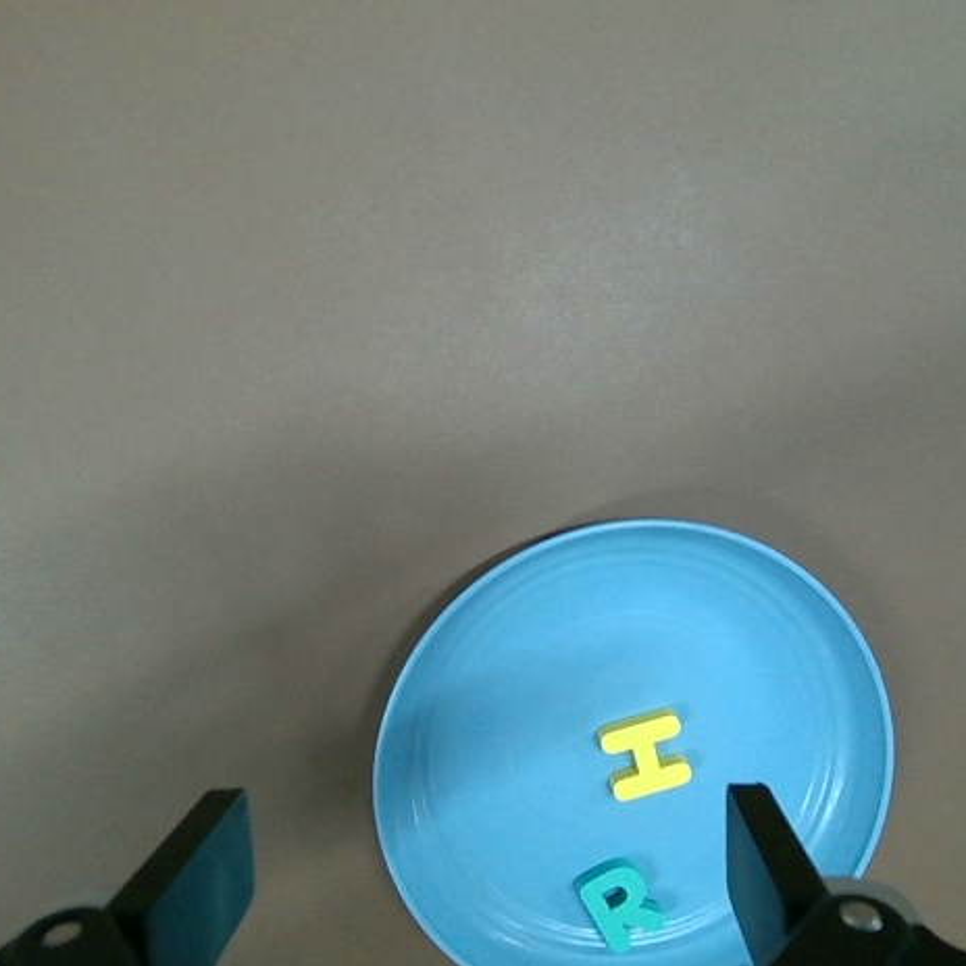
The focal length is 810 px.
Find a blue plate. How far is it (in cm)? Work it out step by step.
Position in the image: (619, 619)
Edge pixels: (375, 759), (892, 759)
Size in pixels = 892 − 375 = 517 px
Actual size ≈ 19.6 cm
Depth = focal length × actual size / size in pixels = 810 × 19.6 / 517 = 30.7 cm
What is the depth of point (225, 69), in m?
0.28
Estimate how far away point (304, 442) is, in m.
0.30
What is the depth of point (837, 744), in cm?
32.0
